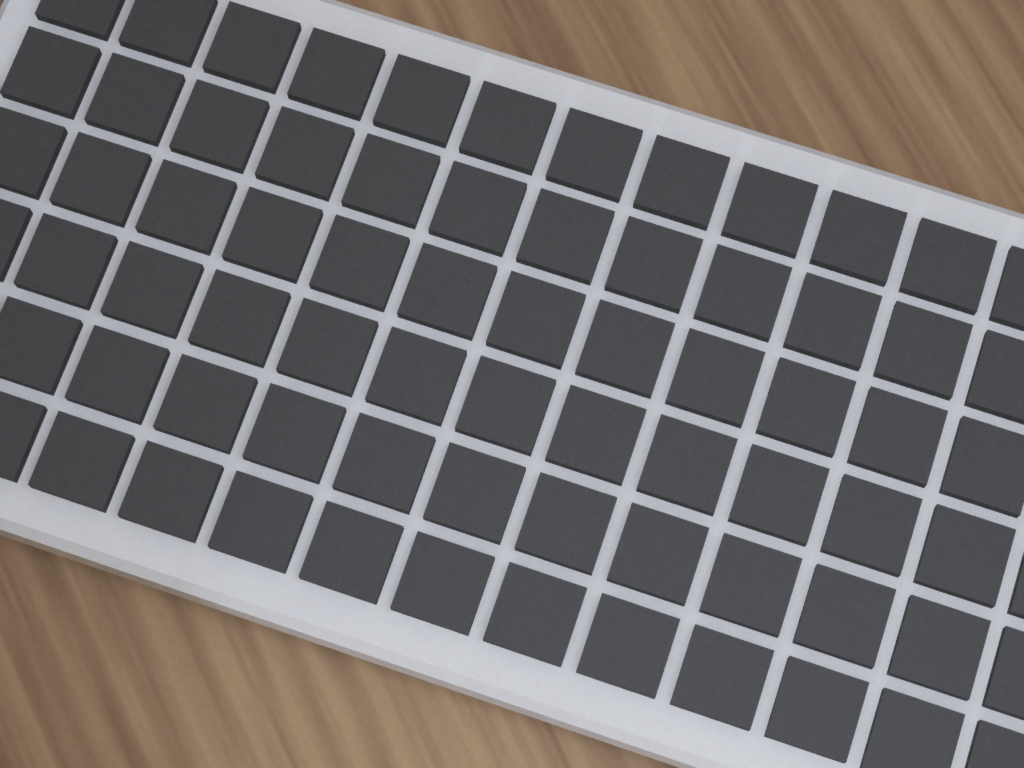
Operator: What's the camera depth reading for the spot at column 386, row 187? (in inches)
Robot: 16.1
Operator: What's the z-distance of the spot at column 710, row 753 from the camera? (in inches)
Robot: 15.0
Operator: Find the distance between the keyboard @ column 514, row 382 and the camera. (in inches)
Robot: 15.7
